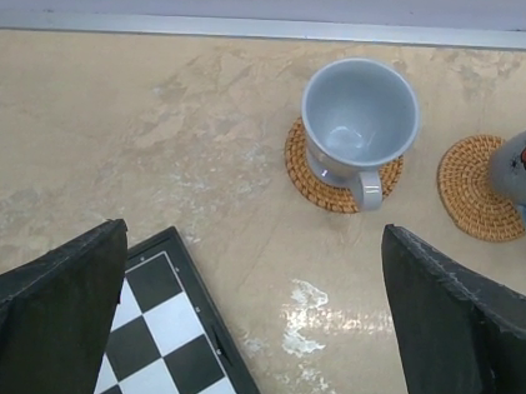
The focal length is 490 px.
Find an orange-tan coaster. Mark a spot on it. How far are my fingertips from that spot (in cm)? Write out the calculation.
Where the fingertips would meet: pixel (253, 236), depth ≈ 14.8 cm
Orange-tan coaster: pixel (481, 213), depth ≈ 43.1 cm
Ahead = object depth - fingertip depth = 43.1 - 14.8 = 28.3 cm
Right of the fingertips ≈ 18.7 cm
Down from the fingertips ≈ 2.7 cm
Straight-line distance = sqrt(ahead^2 + right^2 + down^2) = sqrt(28.3^2 + 18.7^2 + 2.7^2) = 34.0 cm
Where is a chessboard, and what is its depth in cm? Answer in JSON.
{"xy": [176, 389], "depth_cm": 35.5}
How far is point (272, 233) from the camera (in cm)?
42.1
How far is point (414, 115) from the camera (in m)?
0.35
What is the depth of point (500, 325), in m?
0.07
